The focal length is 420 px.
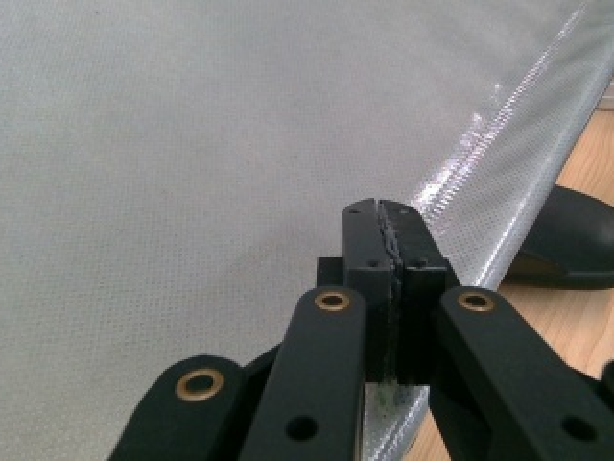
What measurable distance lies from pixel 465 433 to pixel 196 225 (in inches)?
3.92

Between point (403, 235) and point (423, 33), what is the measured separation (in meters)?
0.124

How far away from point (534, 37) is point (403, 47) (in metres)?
0.057

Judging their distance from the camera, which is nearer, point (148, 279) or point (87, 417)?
point (87, 417)

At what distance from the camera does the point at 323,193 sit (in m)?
0.150

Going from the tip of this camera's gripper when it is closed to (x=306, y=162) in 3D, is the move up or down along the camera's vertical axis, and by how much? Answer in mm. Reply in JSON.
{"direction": "up", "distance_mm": 32}

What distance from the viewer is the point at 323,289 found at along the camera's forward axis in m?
0.079

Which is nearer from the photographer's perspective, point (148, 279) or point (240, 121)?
point (148, 279)

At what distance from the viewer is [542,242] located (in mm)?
286

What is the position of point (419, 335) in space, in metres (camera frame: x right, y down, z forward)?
(0.022, 0.021, 0.082)

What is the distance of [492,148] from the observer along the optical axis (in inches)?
5.65

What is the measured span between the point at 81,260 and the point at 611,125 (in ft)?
1.678

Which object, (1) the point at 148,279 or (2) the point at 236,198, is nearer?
(1) the point at 148,279

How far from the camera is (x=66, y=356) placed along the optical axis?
0.105 metres

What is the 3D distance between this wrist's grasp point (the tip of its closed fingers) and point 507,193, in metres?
0.051

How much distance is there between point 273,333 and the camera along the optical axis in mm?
116

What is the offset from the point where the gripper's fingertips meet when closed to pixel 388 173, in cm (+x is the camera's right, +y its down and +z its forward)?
(1.2, -2.7, 4.0)

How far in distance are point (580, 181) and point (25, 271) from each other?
17.15 inches

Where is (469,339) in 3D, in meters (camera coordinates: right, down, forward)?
(0.025, 0.017, 0.062)

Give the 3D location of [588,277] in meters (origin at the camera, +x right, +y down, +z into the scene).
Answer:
(0.199, 0.033, 0.281)

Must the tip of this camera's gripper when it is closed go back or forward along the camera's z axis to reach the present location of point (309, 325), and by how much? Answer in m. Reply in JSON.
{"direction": "back", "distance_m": 0.043}

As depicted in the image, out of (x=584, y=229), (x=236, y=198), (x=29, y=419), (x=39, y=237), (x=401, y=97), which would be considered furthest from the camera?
(x=584, y=229)

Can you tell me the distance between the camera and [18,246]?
0.402 feet

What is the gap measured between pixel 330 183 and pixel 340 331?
9.2 cm

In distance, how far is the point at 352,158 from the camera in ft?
0.518

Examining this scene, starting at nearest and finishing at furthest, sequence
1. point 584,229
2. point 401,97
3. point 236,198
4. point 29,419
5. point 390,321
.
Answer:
point 390,321 → point 29,419 → point 236,198 → point 401,97 → point 584,229

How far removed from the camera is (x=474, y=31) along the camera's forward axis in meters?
0.174
